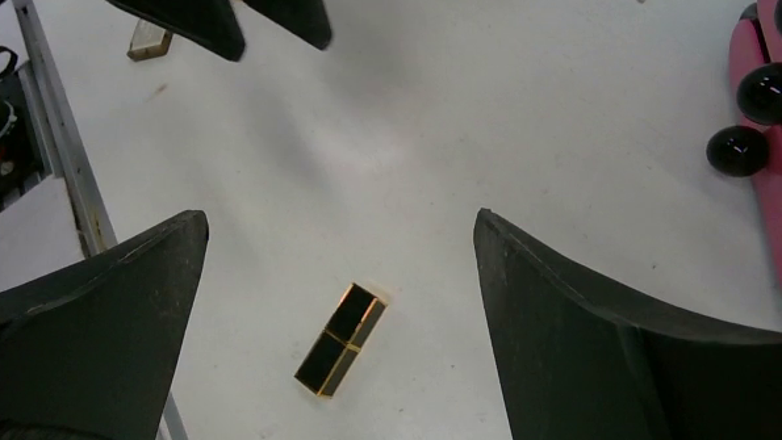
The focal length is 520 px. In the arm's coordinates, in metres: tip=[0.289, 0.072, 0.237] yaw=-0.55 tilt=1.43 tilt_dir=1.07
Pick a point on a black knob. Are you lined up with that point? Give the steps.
Black knob: at (736, 150)
Spot straight below the gripper: (464, 361)
Gap right in the image ≈ 0.174 m
Gap up in the image ≈ 0.099 m
Image right, in the arm's axes = (cos(yaw), sin(yaw)) = (cos(-0.55), sin(-0.55)) = (0.853, -0.523)
Image up, in the arm's axes = (-sin(yaw), cos(yaw)) = (0.523, 0.853)
Move = gap right × image right + gap up × image up = 0.174 × (0.853, -0.523) + 0.099 × (0.523, 0.853) = (0.200, -0.007) m
Target = tip + move = (0.289, 0.072) + (0.200, -0.007) = (0.489, 0.065) m
Distance to move = √(0.200² + (-0.007)²) = 0.200 m
Lined up (within 0.02 m)? 0.200 ≥ 0.02, so no
